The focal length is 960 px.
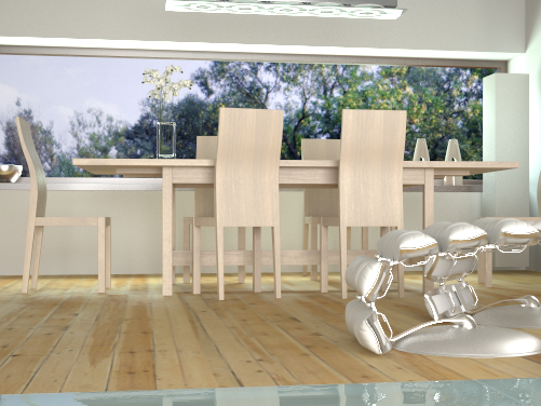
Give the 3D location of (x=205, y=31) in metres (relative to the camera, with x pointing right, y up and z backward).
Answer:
(-0.50, 1.32, -7.46)

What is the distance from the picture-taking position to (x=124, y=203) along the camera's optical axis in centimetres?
737

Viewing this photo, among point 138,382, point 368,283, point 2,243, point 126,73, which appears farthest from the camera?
point 126,73

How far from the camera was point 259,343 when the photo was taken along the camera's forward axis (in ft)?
10.9

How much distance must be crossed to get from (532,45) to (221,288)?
3.91m

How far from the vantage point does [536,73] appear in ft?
24.9

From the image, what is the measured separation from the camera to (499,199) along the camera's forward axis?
24.0ft

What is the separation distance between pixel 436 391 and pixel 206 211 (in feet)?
14.7

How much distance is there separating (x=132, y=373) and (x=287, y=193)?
4867 millimetres

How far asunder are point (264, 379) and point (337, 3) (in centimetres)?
378

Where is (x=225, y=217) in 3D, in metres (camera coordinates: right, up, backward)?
(-0.24, -0.08, -5.11)

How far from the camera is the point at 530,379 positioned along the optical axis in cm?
256

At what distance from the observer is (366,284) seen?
2972mm

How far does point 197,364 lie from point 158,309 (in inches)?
68.3

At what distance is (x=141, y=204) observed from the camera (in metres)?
7.38

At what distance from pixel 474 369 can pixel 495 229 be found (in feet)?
1.74

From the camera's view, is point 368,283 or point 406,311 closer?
point 368,283

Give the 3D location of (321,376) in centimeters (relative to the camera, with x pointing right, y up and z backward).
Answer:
(14, -48, -265)

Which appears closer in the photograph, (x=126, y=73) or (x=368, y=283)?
(x=368, y=283)

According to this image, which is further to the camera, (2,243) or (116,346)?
(2,243)

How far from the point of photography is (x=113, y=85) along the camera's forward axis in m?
7.79

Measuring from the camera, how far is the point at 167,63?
785cm

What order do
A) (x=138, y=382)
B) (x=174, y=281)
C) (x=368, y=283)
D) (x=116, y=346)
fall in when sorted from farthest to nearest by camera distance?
(x=174, y=281), (x=116, y=346), (x=368, y=283), (x=138, y=382)
